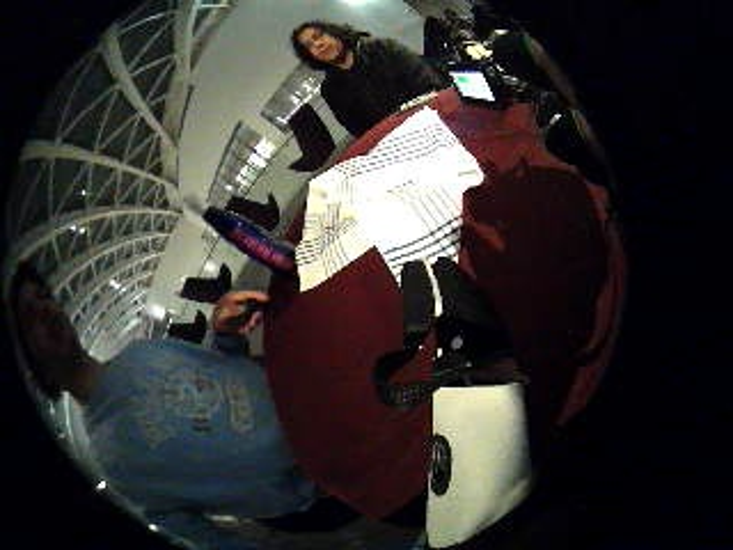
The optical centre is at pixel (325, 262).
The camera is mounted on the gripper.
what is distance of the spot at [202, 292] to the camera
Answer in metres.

The camera is 2.118 metres from the spot at [202, 292].

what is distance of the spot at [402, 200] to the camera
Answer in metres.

The camera is 0.217 metres from the spot at [402, 200].

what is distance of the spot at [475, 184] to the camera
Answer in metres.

The camera is 0.150 metres from the spot at [475, 184].

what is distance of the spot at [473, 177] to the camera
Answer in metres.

The camera is 0.154 metres from the spot at [473, 177].

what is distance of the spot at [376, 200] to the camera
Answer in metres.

The camera is 0.262 metres from the spot at [376, 200].

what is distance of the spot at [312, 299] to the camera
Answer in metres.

The camera is 0.290 metres from the spot at [312, 299].

